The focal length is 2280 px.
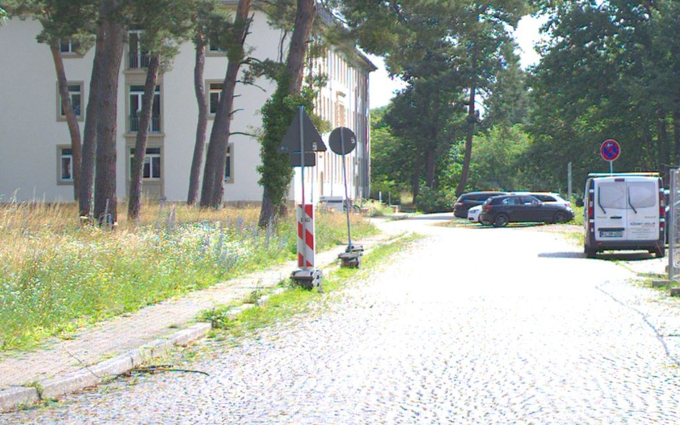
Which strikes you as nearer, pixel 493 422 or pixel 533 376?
pixel 493 422

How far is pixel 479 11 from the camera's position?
67.0 metres

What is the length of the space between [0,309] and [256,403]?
6577 mm

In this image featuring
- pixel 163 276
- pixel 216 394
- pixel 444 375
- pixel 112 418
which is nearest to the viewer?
pixel 112 418

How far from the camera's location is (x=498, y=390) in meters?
16.7

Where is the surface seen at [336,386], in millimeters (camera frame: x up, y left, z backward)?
(-1314, 27, -17288)

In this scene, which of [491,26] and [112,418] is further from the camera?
[491,26]

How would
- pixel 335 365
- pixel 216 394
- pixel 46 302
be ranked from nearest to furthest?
pixel 216 394
pixel 335 365
pixel 46 302

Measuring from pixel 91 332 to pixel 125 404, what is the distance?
7448 millimetres

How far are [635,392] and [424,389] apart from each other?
1.57 m

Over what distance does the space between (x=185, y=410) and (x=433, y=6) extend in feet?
164

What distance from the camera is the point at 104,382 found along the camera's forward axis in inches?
748

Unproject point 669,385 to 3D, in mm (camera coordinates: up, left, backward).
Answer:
(-1282, -2461, -16947)

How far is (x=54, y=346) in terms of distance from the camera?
866 inches

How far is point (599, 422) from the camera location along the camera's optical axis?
47.3ft

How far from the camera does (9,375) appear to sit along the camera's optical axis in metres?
18.7

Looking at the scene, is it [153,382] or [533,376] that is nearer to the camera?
[533,376]

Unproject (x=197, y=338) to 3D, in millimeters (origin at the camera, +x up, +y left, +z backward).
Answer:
(-1305, 1491, -23837)

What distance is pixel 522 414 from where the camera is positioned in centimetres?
1489

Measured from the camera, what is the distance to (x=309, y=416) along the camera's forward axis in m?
15.2

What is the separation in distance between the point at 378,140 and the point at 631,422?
34.3 metres

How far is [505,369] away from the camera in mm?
18531

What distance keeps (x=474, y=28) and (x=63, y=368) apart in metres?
48.6
